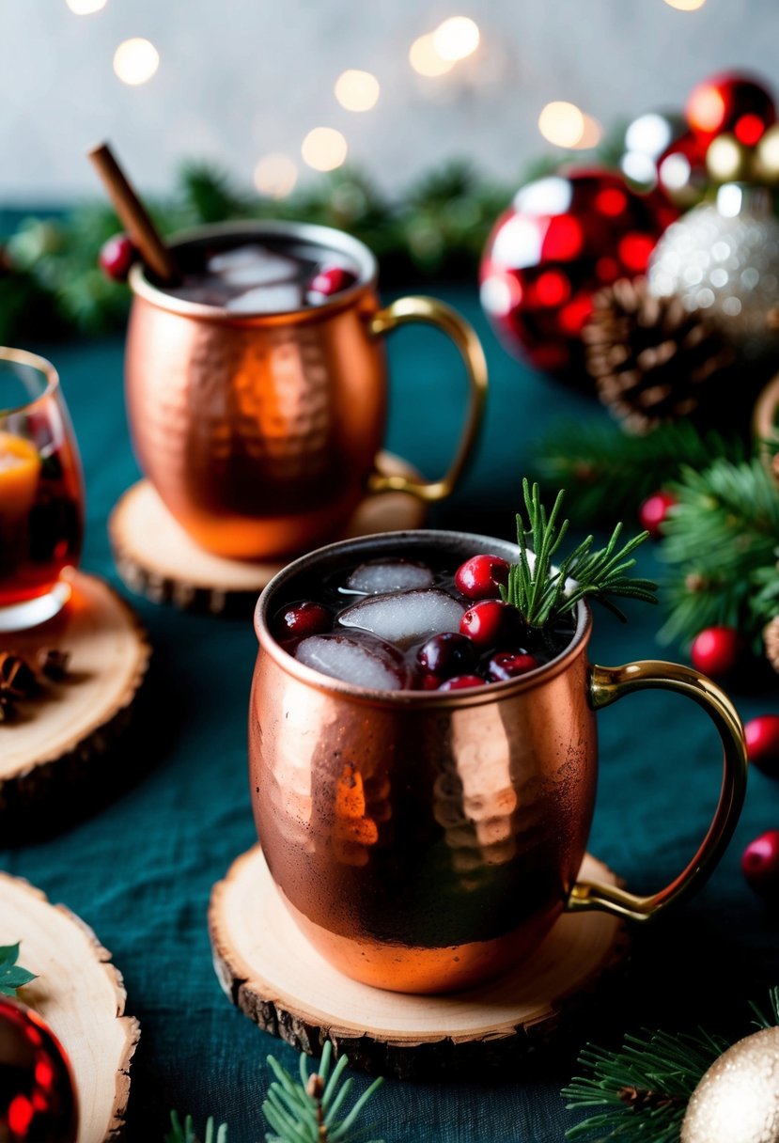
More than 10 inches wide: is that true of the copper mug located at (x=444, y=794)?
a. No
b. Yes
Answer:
a
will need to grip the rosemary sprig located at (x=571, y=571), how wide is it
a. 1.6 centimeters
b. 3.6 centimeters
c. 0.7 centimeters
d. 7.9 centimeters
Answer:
b
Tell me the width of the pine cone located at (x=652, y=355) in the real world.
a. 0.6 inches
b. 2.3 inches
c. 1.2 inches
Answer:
b
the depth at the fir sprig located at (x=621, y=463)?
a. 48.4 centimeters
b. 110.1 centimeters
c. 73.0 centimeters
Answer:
c
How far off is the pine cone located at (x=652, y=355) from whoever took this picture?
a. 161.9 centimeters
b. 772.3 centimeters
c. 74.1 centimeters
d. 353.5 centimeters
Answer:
c
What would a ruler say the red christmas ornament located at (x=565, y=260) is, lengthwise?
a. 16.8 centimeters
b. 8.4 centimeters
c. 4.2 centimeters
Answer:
b
